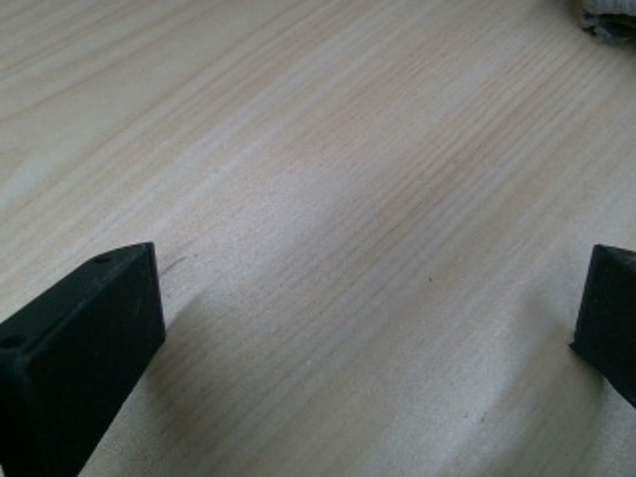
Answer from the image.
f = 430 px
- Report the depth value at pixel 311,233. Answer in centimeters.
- 11.0 cm.
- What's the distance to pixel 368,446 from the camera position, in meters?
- Depth: 0.088 m.
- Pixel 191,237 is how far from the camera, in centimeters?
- 11.0 cm.
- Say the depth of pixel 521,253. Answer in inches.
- It's roughly 4.1 in from the lens.
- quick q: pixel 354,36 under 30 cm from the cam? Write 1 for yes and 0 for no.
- 1
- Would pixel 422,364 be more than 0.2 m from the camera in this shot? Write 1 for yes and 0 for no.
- 0
